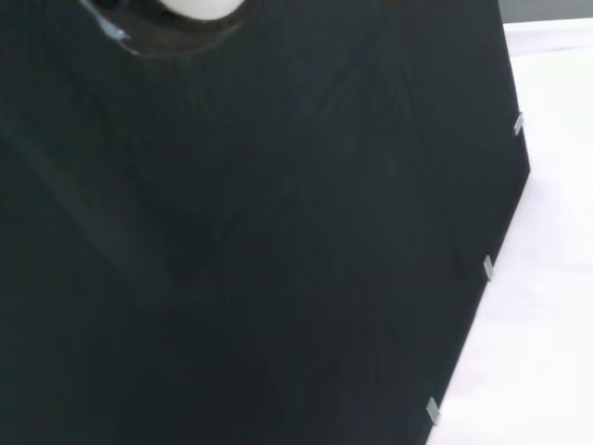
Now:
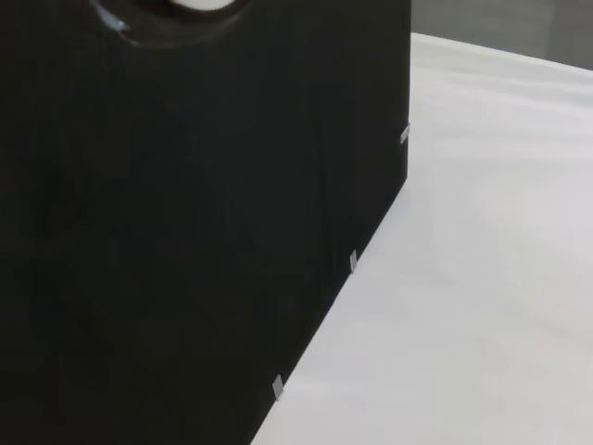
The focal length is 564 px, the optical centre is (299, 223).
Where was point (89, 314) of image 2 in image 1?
[230, 352]
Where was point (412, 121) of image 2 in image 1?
[524, 111]
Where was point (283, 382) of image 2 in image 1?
[437, 405]
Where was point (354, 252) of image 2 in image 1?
[487, 258]
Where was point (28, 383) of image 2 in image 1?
[184, 427]
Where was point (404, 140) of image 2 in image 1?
[519, 131]
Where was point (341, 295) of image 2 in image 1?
[482, 305]
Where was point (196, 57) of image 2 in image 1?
[288, 86]
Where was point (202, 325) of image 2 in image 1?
[341, 353]
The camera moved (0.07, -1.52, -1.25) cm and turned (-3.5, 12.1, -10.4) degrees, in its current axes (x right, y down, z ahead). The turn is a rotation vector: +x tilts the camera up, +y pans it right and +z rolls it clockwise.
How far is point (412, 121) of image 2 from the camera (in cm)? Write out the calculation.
Same point in image 1: (524, 111)
Lens distortion: small
Corrected for the turn = (524, 111) rotated by (3.5, -12.1, 10.4) degrees = (416, 113)
Shift in y = 113 - 121 = -8 px, too small to triangulate
Estimated depth ≈ 129.6 cm
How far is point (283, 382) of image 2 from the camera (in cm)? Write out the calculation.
Same point in image 1: (437, 405)
Lens distortion: small
Corrected for the turn = (437, 405) rotated by (3.5, -12.1, 10.4) degrees = (284, 374)
Shift in y = 374 - 382 = -8 px, too small to triangulate
Estimated depth ≈ 83.6 cm
